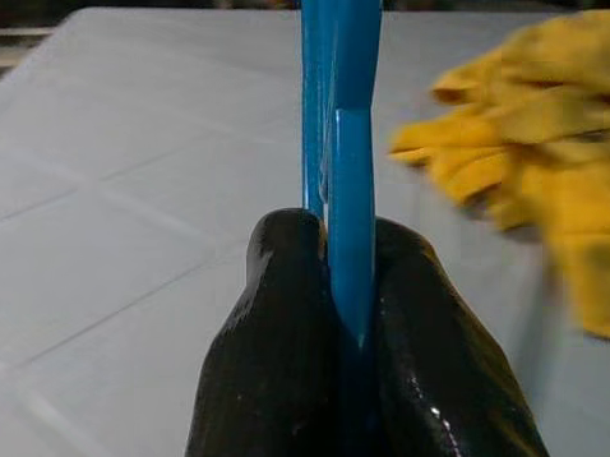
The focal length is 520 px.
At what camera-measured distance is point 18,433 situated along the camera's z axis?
0.570 feet

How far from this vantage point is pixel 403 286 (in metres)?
0.069

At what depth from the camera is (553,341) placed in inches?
8.49

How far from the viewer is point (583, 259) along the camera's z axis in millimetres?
220

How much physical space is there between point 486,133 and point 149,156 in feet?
0.689

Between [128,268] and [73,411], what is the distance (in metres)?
0.077

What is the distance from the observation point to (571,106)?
0.771 feet

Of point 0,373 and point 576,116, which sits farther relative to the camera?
point 576,116

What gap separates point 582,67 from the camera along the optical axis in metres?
0.234

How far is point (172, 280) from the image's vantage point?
24.0 cm

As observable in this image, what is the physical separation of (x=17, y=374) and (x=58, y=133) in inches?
8.79

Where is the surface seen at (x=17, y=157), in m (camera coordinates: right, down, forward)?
(-0.186, -0.046, 0.332)

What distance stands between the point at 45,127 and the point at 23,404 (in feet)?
0.824

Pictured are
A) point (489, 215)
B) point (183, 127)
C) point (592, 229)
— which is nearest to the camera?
point (592, 229)

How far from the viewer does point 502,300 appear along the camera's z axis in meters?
0.236

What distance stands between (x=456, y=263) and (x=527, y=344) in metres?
0.056

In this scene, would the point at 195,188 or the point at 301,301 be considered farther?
the point at 195,188

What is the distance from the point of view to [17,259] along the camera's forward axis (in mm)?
247

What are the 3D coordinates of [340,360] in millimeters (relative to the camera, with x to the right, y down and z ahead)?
(4, 17, 66)

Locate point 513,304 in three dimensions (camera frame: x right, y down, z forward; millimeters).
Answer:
(93, 34, 234)

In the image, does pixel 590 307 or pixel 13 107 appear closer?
pixel 590 307

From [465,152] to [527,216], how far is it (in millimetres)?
52

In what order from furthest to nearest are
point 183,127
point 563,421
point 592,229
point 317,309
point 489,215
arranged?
point 183,127
point 489,215
point 592,229
point 563,421
point 317,309
